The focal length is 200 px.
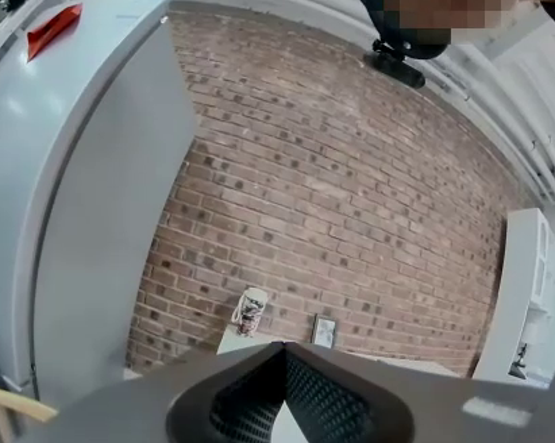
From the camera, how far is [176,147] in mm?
661

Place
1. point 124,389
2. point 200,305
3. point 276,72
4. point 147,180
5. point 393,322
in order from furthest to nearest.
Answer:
point 276,72
point 393,322
point 200,305
point 147,180
point 124,389

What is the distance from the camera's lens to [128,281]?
1.910 feet

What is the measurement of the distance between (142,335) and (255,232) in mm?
657

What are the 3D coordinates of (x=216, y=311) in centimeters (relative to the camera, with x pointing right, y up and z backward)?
(-24.6, -35.5, -75.3)

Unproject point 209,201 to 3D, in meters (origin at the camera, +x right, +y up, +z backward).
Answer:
(-0.271, 0.082, -0.810)

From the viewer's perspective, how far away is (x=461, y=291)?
0.942 metres

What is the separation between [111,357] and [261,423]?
80.7cm

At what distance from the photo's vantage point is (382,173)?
943 mm

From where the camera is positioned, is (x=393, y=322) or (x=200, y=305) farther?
(x=393, y=322)

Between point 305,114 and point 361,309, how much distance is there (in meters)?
0.945

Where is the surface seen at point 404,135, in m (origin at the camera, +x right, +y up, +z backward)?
(0.692, 0.491, -1.002)

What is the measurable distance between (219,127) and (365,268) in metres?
0.896

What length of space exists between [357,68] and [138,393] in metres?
1.462

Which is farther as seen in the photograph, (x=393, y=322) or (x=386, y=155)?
(x=386, y=155)

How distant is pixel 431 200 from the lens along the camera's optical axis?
974 millimetres

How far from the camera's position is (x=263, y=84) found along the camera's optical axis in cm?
91.7

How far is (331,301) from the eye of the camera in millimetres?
822

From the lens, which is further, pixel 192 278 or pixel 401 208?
pixel 401 208

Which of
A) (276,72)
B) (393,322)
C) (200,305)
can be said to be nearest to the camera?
(200,305)

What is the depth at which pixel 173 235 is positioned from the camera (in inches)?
30.40

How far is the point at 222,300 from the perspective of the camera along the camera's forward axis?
2.502ft

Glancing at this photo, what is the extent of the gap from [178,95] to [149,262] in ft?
2.032
